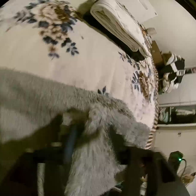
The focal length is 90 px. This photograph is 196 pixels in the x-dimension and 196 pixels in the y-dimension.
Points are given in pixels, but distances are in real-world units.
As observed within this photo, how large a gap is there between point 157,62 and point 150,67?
1.702 m

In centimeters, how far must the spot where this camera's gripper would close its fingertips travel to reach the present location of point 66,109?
4.5

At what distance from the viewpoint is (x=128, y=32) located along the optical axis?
0.699 ft

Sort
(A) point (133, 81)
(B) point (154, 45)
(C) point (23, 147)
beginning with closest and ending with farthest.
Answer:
(C) point (23, 147) < (A) point (133, 81) < (B) point (154, 45)

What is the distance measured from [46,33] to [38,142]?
0.187 metres

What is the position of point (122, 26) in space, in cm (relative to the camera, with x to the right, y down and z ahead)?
(7.2, -20.2, 19.6)

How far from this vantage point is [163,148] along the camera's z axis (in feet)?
6.763

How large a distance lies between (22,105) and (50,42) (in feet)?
0.382

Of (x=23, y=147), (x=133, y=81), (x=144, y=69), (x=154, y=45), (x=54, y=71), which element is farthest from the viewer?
(x=154, y=45)

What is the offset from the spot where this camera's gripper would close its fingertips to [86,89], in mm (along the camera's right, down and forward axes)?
(-11, -57, 42)

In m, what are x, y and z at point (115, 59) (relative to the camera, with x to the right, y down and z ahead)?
(0.054, -0.114, 0.248)

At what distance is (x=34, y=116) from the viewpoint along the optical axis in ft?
0.339

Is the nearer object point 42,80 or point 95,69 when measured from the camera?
point 42,80

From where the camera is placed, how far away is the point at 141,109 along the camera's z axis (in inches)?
13.23

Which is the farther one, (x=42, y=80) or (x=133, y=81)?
(x=133, y=81)

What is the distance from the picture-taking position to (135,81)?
318 mm

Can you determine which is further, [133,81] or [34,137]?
[133,81]

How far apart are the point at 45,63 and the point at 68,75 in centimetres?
4.5

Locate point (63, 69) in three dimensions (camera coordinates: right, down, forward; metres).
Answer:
(-0.058, -0.049, 0.142)

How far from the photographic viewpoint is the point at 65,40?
0.147 m

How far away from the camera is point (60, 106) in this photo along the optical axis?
12.7cm

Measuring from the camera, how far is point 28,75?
0.335 ft

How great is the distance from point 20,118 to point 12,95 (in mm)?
34

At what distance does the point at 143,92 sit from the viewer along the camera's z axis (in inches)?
14.56

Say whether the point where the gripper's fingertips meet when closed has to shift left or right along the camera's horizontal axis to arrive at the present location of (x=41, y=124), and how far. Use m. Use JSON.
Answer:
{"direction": "left", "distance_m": 0.071}

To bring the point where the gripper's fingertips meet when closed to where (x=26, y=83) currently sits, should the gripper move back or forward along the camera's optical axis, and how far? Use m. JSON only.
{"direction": "back", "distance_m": 0.032}

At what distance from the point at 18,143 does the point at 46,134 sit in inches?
1.91
